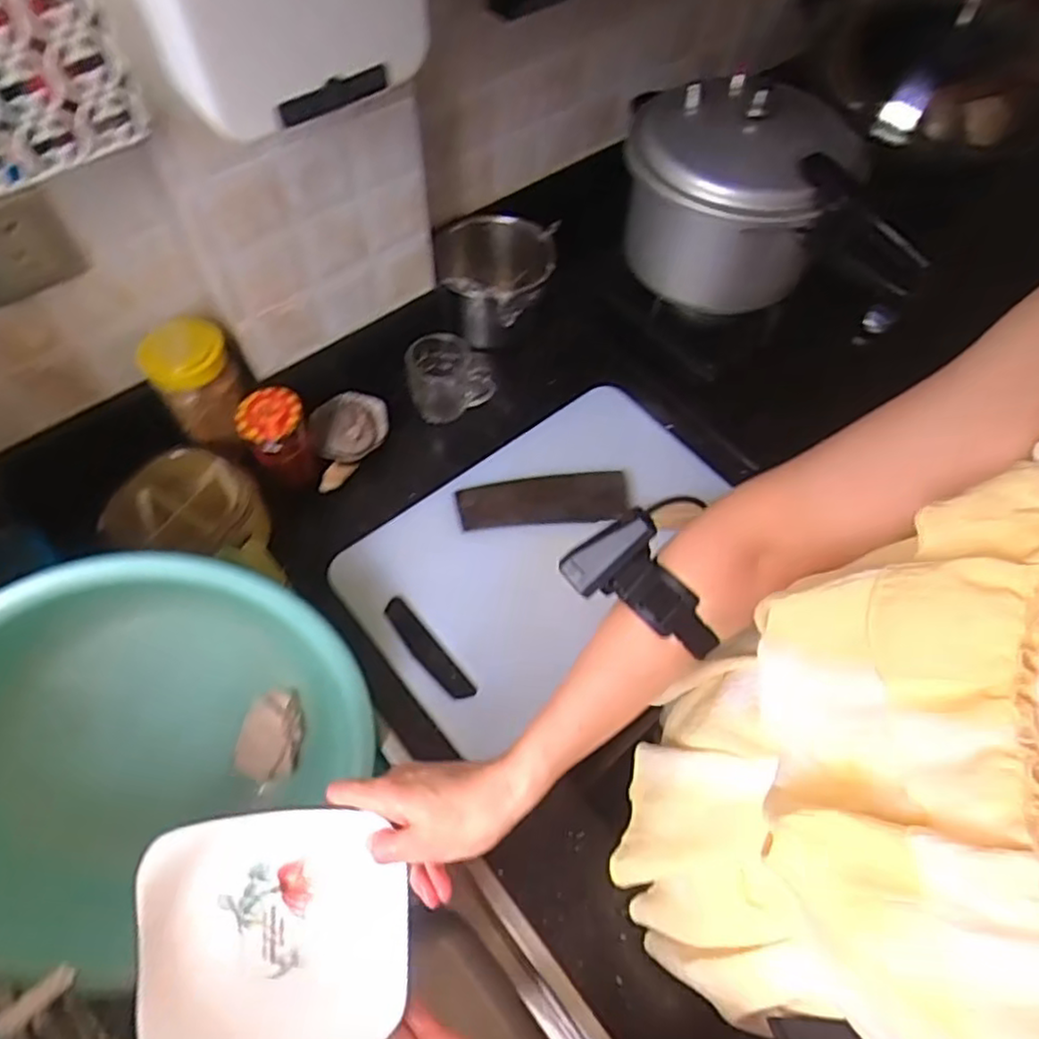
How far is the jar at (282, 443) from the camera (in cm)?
77.5
